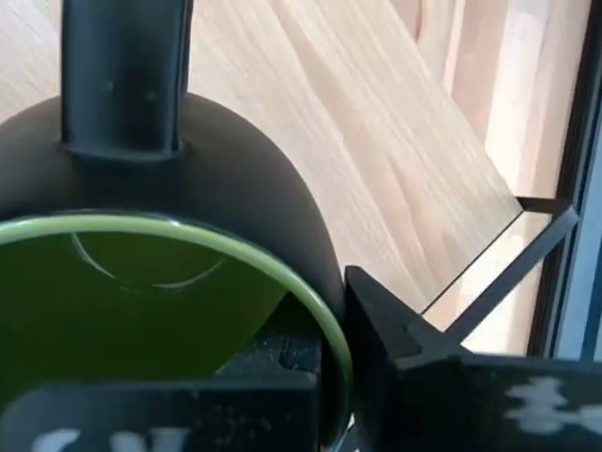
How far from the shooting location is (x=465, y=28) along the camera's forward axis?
385 mm

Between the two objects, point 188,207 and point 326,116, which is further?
point 326,116

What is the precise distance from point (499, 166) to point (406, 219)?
23.6cm

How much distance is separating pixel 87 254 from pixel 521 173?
418 mm

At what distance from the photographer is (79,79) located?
67 millimetres

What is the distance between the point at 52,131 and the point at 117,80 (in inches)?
0.76

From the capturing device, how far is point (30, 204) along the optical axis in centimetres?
5.9

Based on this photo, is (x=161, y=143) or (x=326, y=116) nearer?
(x=161, y=143)

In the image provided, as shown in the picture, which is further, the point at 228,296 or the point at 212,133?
the point at 228,296

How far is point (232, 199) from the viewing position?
2.87 inches

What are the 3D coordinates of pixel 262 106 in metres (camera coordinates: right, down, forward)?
(-0.019, -0.058, 0.195)

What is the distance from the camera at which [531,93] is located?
0.414 metres

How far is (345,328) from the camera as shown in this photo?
0.269 feet

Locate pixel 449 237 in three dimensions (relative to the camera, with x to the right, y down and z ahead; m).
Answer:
(0.086, 0.007, 0.239)

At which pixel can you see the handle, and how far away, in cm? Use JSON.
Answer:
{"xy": [126, 75], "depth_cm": 6.8}

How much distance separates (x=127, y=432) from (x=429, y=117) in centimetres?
22.1

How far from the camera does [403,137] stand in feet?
0.724

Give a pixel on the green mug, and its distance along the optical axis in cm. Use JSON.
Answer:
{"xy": [132, 289], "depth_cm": 13.6}

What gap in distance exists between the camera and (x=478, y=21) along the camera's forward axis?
0.388m
